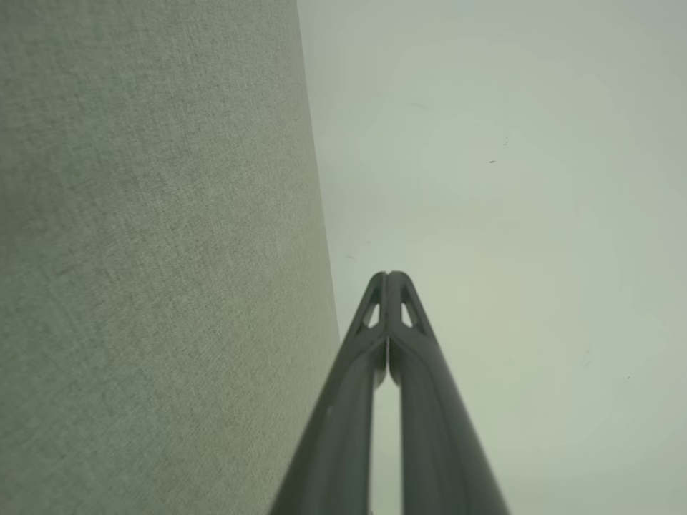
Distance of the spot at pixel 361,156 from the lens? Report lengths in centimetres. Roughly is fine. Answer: 58 cm
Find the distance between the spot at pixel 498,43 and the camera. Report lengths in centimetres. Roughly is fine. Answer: 48 cm
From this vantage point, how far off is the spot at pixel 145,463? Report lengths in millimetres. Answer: 194 mm
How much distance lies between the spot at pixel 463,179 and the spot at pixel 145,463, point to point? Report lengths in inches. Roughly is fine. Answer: 20 in
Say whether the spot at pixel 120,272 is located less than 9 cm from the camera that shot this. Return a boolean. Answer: false
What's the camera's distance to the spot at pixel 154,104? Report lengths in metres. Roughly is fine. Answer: 0.21 m
